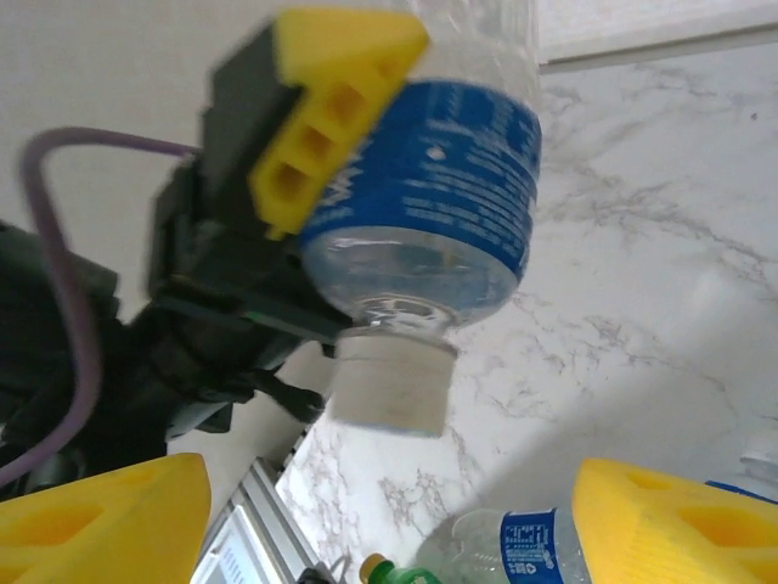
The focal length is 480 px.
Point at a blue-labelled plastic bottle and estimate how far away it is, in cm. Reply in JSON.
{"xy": [415, 242], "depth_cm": 11.2}
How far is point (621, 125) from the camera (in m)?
0.550
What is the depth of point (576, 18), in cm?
62.5
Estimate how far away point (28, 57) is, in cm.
42.0
